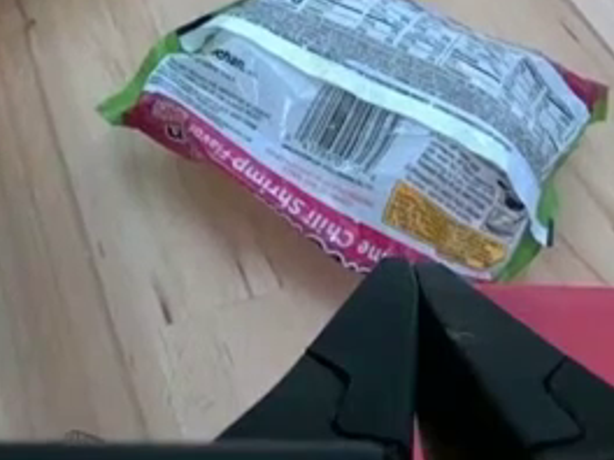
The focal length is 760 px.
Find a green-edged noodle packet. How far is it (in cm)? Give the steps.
Location: (357, 110)
Opposite edges: (172, 31), (553, 211)
Apparent size = √((553 − 172)² + (211 − 31)²) = 421 px
Real size ≈ 14.1 cm
Distance = focal length × real size / apparent size = 760 × 14.1 / 421 = 25.5 cm
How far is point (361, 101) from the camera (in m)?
0.24
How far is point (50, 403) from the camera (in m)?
0.21
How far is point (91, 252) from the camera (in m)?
0.24
